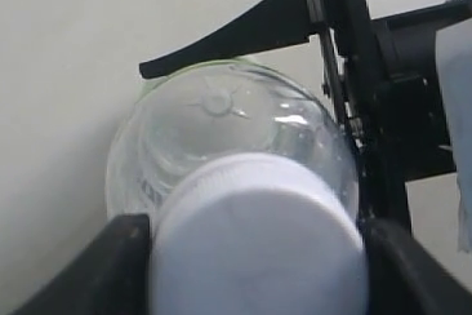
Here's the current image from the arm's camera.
Determine whether the white bottle cap seen at (261, 282) is within 4 cm of the end-effector fingertips.
=> yes
